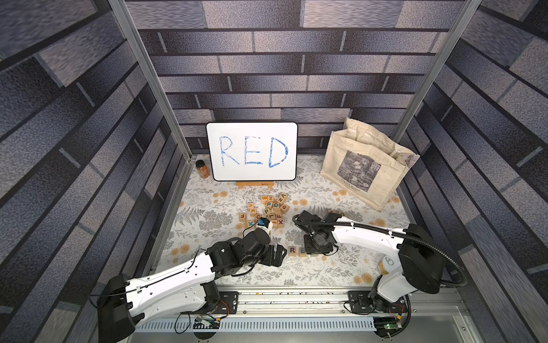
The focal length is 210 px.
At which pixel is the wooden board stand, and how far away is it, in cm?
(270, 184), 105.8 cm
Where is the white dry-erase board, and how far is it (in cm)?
(240, 151), 98.4 cm
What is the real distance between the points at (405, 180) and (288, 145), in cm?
66.4
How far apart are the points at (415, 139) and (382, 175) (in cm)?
33.0
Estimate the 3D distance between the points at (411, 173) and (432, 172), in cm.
13.5
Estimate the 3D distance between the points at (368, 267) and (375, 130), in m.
0.585
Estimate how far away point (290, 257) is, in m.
0.859
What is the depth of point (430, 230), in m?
0.916
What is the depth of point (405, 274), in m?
0.469
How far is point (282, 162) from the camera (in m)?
1.009
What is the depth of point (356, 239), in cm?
54.1
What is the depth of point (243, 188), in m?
1.090
